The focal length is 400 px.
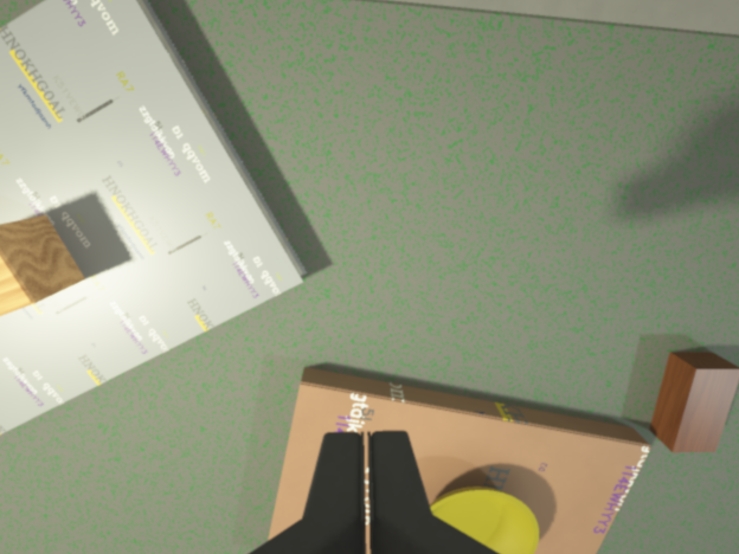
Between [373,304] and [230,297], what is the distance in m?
0.078

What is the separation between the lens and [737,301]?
0.239 m

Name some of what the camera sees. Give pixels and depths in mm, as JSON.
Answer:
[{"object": "block", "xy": [29, 264], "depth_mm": 175}, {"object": "book", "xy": [473, 450], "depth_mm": 244}, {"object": "bowl", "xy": [490, 520], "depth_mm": 255}]

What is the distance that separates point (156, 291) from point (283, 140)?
102 mm

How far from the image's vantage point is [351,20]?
0.189 metres

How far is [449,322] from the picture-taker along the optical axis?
23.7cm

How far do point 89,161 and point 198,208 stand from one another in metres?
0.052

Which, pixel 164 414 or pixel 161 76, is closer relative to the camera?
pixel 161 76

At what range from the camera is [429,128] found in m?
0.205

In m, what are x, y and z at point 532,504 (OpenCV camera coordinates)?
(0.104, 0.146, 0.258)

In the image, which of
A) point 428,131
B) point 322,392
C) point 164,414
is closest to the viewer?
point 428,131

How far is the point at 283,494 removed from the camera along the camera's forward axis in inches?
9.82

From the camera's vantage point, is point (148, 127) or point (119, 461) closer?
point (148, 127)

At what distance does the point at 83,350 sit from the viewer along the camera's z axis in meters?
0.217

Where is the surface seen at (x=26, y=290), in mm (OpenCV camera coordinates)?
(-145, 6, 171)

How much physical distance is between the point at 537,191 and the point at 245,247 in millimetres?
156

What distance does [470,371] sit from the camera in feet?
0.811

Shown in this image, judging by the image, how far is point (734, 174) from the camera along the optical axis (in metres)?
0.216
